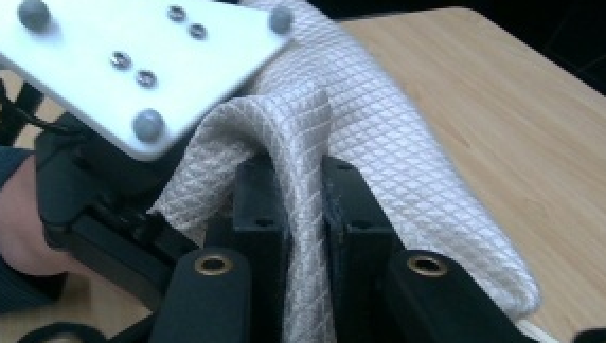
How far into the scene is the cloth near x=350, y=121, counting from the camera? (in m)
About 0.14 metres.
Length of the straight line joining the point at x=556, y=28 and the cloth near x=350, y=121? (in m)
About 1.48 metres.
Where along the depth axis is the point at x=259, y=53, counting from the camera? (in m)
About 0.13 metres.
